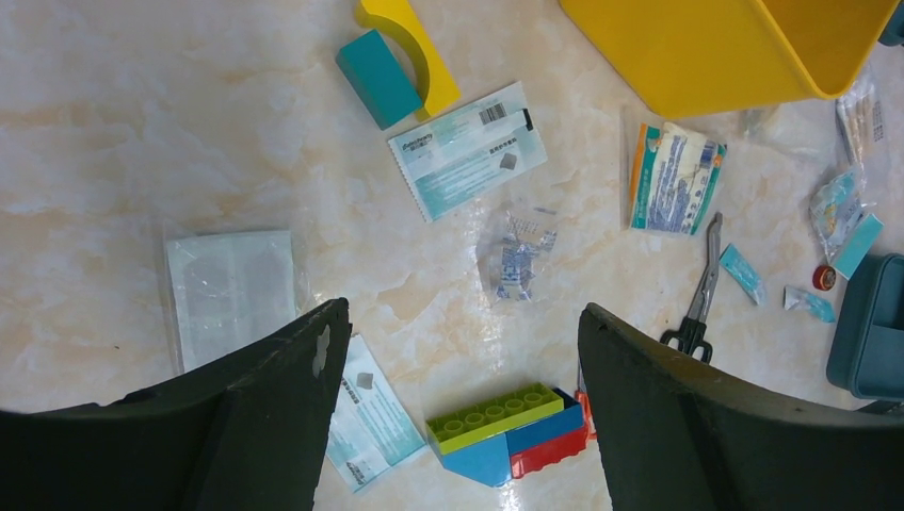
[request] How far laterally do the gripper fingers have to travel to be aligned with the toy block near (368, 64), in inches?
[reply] Approximately 2.1 inches to the left.
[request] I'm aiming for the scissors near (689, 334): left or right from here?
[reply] Right.
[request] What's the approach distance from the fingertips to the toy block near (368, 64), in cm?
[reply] 17.0 centimeters along the approach axis.
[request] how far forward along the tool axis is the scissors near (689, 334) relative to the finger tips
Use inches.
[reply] It's 5.1 inches.
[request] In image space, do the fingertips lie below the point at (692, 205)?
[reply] Yes.
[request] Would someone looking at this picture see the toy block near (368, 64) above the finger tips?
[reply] Yes.
